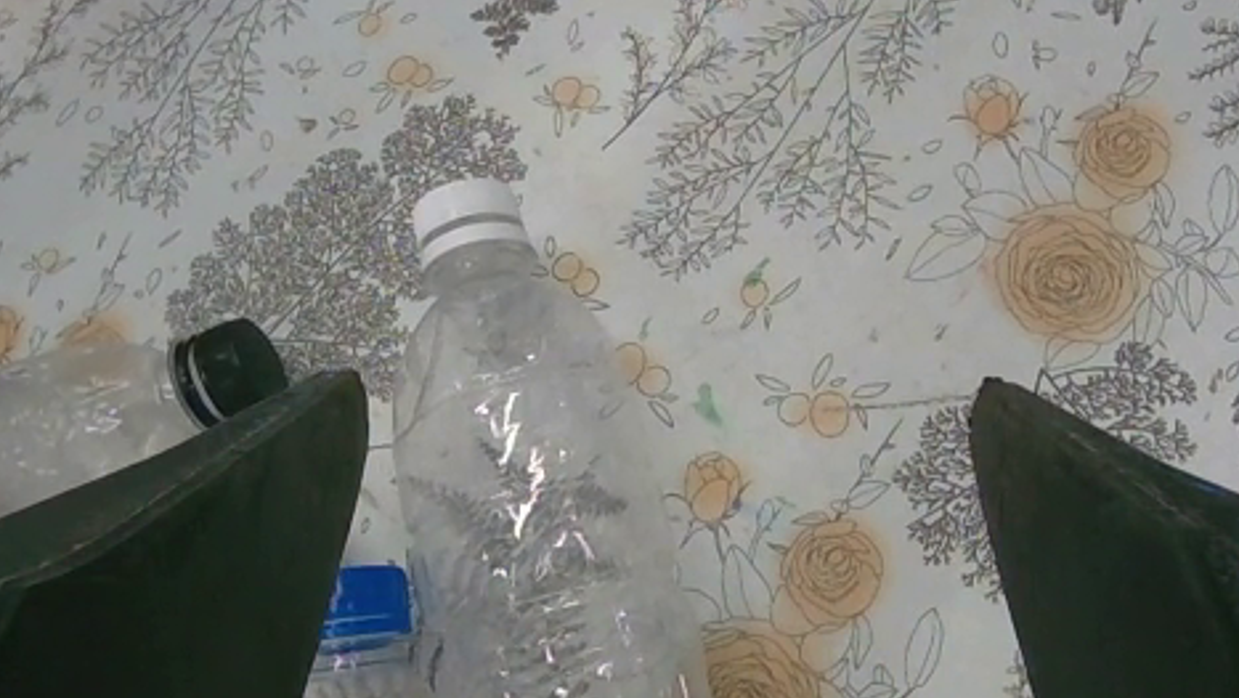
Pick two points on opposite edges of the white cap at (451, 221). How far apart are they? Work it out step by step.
True size ≈ 2.9 cm
Endpoints: (415, 230), (518, 205)
Size in pixels = √((518 - 415)² + (230 - 205)²) = 106 px
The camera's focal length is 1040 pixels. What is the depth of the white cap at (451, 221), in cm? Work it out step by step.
Depth = focal length · true size / size in pixels = 1040 · 2.9 / 106 = 28.5 cm
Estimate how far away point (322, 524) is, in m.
0.13
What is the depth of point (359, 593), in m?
0.26
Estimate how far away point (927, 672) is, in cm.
26.7
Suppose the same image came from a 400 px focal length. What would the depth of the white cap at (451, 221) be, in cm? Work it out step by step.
Depth = focal length · true size / size in pixels = 400 · 2.9 / 106 = 10.9 cm
